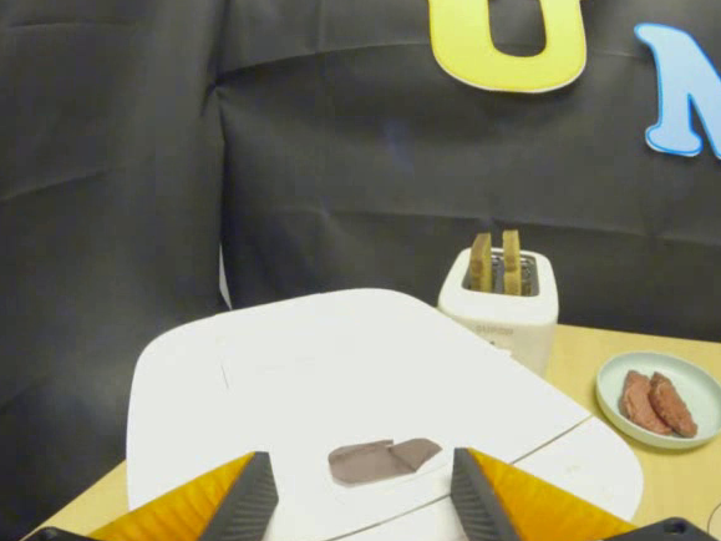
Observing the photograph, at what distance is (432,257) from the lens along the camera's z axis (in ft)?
2.597

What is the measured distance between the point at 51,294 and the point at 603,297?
106.0 centimetres

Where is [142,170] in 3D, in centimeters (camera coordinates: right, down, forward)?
(-46.3, -25.0, 73.5)

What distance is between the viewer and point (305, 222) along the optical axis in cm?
87.6

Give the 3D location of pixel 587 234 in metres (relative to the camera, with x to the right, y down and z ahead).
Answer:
(0.417, -0.079, 0.646)

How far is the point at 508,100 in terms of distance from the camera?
0.624 metres

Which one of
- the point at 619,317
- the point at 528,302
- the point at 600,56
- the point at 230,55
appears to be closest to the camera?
the point at 528,302

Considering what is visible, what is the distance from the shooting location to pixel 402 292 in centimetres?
84.2

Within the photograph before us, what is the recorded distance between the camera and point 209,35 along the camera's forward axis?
2.568ft

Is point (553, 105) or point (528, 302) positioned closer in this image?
point (528, 302)

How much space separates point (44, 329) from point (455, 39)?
3.258 feet

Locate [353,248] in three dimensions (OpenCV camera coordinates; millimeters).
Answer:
(-16, -53, 853)

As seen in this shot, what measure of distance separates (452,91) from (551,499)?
2.406ft

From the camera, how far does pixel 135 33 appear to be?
614mm

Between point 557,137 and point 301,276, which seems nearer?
point 557,137

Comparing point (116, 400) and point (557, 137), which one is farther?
point (116, 400)

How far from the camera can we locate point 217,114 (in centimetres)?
87.3

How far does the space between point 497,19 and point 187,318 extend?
100.4cm

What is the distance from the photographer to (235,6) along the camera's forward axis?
761 mm

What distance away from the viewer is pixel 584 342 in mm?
606

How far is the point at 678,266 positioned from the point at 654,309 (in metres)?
0.110

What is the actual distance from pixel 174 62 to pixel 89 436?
0.980 meters

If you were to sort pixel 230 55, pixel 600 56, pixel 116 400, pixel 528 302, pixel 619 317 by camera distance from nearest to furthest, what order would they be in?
1. pixel 528 302
2. pixel 600 56
3. pixel 619 317
4. pixel 116 400
5. pixel 230 55
